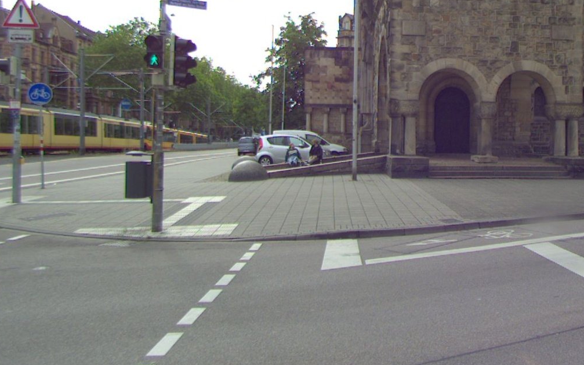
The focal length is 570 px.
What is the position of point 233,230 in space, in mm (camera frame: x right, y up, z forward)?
(-926, -746, 9901)

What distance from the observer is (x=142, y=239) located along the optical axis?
9.55m

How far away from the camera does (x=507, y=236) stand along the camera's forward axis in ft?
28.2

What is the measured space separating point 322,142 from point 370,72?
17.6 ft

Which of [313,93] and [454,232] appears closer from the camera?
[454,232]

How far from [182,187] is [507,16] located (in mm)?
12175

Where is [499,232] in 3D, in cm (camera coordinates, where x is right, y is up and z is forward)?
(335, -79, 894)

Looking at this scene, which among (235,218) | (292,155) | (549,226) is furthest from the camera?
(292,155)

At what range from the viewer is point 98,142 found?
5863cm

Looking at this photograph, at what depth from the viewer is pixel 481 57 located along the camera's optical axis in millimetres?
19067

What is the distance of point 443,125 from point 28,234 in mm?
19177

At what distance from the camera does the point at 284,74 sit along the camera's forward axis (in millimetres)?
49928

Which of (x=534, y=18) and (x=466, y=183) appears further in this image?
(x=534, y=18)

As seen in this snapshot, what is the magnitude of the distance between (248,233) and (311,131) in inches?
852

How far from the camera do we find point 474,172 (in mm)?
17991

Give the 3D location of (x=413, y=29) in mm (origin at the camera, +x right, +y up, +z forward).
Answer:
(4174, 5076, 19072)

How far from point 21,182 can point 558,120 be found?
59.0 feet

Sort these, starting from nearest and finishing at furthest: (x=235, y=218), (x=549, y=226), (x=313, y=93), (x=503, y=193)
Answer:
(x=549, y=226) → (x=235, y=218) → (x=503, y=193) → (x=313, y=93)

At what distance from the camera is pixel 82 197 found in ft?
48.1

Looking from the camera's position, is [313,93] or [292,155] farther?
[313,93]

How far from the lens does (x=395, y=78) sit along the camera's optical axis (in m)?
19.3

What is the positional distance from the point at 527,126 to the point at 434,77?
214 inches

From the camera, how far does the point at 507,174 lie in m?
17.7
